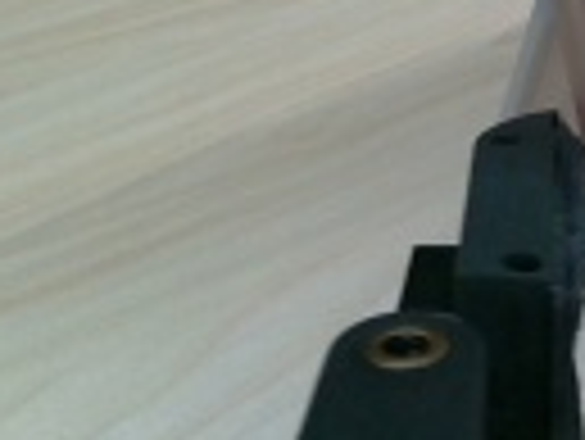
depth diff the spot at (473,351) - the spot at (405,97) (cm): -26.5
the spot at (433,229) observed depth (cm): 30.4
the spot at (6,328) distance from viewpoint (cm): 30.3
